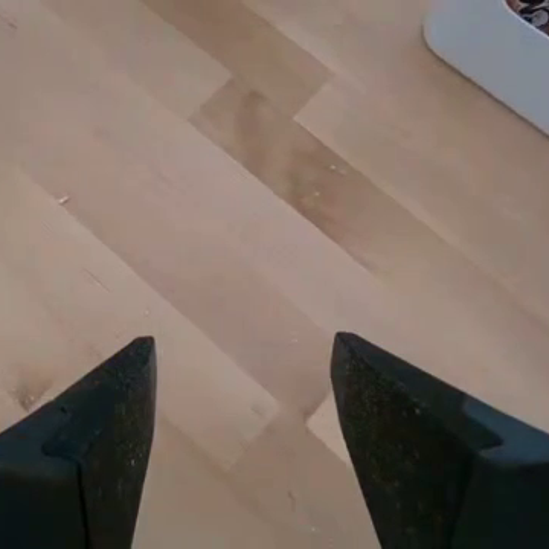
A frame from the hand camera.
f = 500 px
Input: How far does the hand need to go straight ahead to be even with the white bin at column 537, row 84?
Output: Roughly 21.9 cm
Input: Do I correct left or right to get aligned with the white bin at column 537, row 84?
Output: Right
Input: wrist view, how much up or down to line the jaws with the white bin at column 537, row 84?
Output: Up: 5.8 cm
